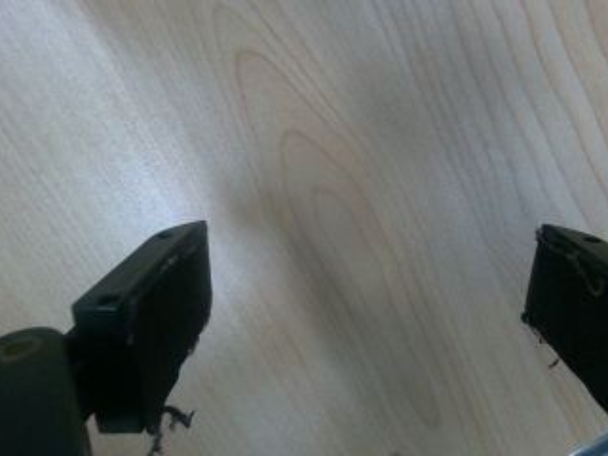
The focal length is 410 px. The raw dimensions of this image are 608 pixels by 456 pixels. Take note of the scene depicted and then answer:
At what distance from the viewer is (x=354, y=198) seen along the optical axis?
0.145 metres

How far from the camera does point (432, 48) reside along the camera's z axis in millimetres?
137

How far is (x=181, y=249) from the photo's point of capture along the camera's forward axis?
0.085 m

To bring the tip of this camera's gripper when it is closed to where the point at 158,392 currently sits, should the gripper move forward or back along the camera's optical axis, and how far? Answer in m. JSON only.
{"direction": "back", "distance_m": 0.037}

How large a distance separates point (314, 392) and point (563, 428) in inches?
4.18

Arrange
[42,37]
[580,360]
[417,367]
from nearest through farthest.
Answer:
[580,360] < [42,37] < [417,367]

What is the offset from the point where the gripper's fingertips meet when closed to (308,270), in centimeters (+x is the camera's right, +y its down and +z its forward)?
(-1.4, 0.9, 3.7)

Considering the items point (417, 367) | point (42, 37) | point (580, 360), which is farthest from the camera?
point (417, 367)

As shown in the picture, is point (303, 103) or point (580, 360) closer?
point (580, 360)

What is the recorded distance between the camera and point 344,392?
0.157m

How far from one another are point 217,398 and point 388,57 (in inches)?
5.35

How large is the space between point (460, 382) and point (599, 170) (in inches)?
3.79

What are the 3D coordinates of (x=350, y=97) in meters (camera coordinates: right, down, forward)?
(0.016, -0.044, 0.139)

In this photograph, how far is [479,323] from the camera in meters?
0.155

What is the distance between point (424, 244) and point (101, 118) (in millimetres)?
118

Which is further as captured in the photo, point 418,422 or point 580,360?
point 418,422

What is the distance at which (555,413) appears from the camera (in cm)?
16.3

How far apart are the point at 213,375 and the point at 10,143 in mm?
103

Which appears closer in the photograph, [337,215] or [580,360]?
[580,360]

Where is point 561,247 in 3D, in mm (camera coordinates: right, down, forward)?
(55, 4, 84)

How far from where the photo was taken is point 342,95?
0.456 ft

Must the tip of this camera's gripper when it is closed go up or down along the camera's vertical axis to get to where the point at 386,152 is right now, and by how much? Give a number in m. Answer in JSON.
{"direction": "up", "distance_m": 0.033}

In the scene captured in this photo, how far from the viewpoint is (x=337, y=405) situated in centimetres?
15.8

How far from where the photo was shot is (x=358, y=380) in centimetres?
15.6

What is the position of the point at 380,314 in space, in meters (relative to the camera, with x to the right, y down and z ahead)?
(0.029, 0.032, 0.152)

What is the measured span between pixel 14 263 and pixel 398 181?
133 mm

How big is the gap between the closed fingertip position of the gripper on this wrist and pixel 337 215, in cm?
3.6
